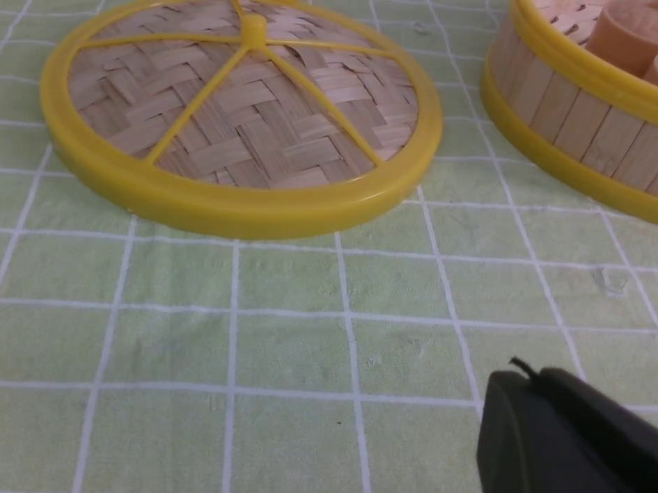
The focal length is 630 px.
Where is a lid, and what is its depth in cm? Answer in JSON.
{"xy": [246, 117], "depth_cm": 30.7}
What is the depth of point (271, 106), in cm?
31.4
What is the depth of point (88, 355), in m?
0.241
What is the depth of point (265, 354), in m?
0.250
